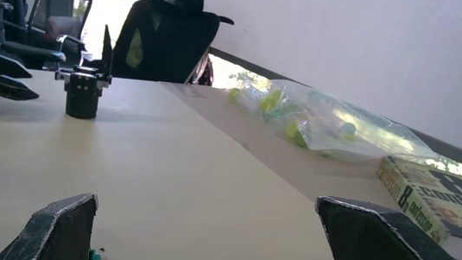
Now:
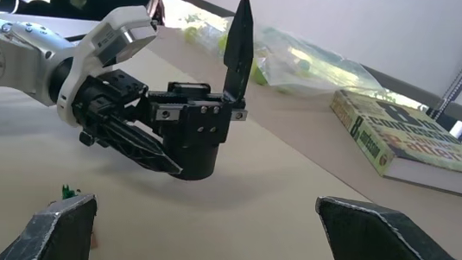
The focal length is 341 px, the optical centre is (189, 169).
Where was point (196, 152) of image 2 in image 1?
moved
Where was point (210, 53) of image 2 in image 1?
[251, 114]
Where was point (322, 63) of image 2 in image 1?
[368, 127]
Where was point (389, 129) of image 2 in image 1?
[443, 202]
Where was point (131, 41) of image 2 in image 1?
moved
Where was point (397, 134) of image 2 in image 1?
[453, 208]
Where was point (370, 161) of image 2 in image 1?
hidden
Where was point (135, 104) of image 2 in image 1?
moved
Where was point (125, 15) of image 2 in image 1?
moved
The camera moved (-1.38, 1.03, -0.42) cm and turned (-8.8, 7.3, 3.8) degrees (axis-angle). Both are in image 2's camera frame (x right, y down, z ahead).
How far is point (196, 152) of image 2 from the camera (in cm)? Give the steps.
Same point in image 1: it moved, so can't triangulate
Depth by eye ≈ 28.2 cm
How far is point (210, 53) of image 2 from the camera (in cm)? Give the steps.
Same point in image 1: (251, 114)
Lens distortion: small
Corrected for the turn = (251, 114) rotated by (8.8, -7.3, -3.8) degrees = (203, 57)
Shift in x = 203 − 210 = -7 px, too small to triangulate
Depth by eye ≈ 72.3 cm
